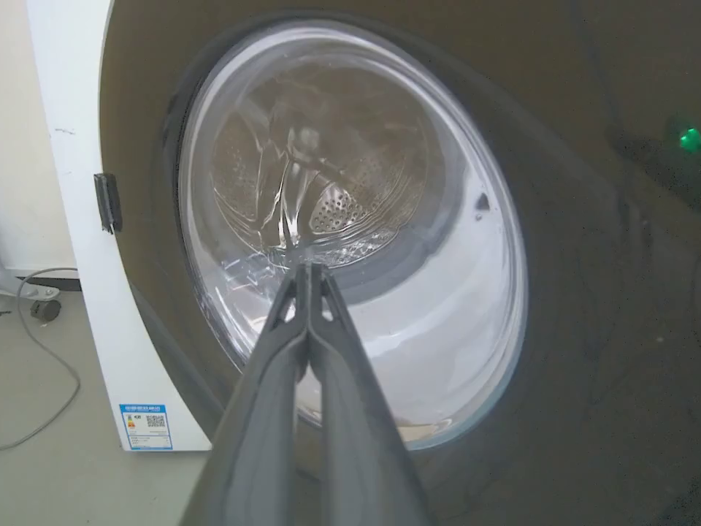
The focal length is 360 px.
Prompt: Is the spot at [163, 472] more remote from the camera than the spot at [32, 99]? Write 1 for yes and 0 for no.
Response: 0

Prompt: What is the distance between the camera and the spot at [149, 446]?
Response: 554 mm.

Prompt: Estimate the distance that separates the spot at [149, 446] and the spot at [94, 508].
Response: 108 mm.

Prompt: how far apart the spot at [1, 153] and the spot at [125, 461]
Response: 781 mm.

Prompt: What distance separates the spot at [125, 461] from the camera?
Response: 566 mm.

